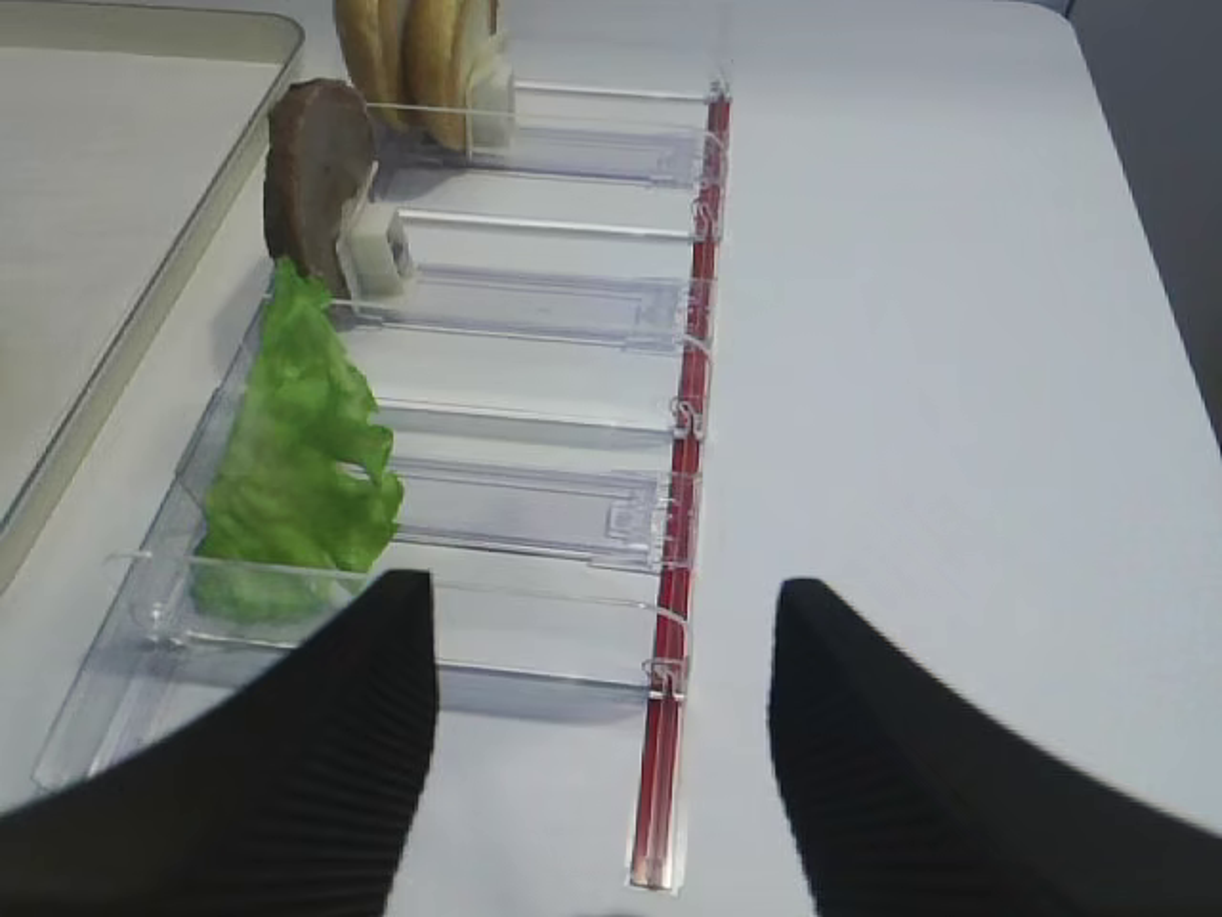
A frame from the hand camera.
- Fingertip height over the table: 0.176 m.
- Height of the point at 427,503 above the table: 0.000 m.
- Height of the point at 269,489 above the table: 0.050 m.
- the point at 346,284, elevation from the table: 0.027 m.
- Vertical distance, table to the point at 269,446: 0.062 m.
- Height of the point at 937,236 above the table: 0.000 m.
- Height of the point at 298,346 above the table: 0.087 m.
